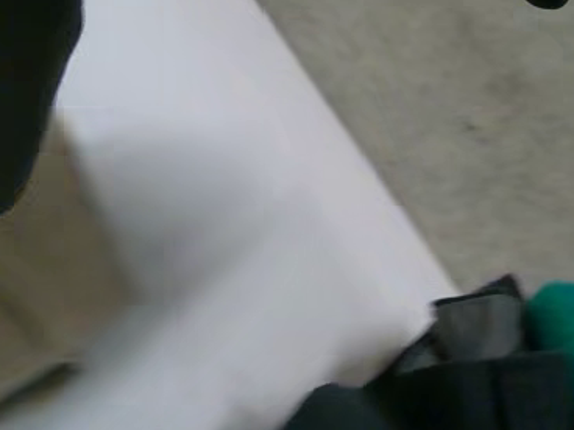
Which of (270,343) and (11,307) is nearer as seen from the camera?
(11,307)

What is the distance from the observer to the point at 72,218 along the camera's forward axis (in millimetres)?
268

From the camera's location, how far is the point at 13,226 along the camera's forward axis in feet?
0.795

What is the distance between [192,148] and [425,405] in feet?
0.724

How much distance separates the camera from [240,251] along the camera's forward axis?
0.353 metres

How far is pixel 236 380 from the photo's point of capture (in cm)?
29.5

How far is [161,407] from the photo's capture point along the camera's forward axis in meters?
0.254

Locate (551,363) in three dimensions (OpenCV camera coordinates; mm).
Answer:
(84, 47, 190)

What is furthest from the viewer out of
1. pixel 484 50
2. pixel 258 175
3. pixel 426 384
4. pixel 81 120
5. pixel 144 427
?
pixel 484 50

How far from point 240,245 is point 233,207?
1.05 inches

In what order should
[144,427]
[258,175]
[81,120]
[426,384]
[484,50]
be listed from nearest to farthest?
1. [426,384]
2. [144,427]
3. [81,120]
4. [258,175]
5. [484,50]

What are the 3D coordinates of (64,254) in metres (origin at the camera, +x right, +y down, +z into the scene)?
(-0.087, 0.015, 0.255)

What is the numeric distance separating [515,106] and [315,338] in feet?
1.103

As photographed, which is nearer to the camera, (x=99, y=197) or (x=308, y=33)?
(x=99, y=197)

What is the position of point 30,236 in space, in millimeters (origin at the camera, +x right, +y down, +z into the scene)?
(-97, 8, 246)

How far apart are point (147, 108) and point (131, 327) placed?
140mm

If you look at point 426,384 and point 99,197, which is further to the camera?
point 99,197

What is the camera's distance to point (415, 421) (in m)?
0.202

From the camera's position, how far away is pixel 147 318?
0.892ft

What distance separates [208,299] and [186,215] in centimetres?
4.8

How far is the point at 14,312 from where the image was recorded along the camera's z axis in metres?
0.225

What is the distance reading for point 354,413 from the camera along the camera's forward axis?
196 mm

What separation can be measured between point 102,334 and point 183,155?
0.135 m
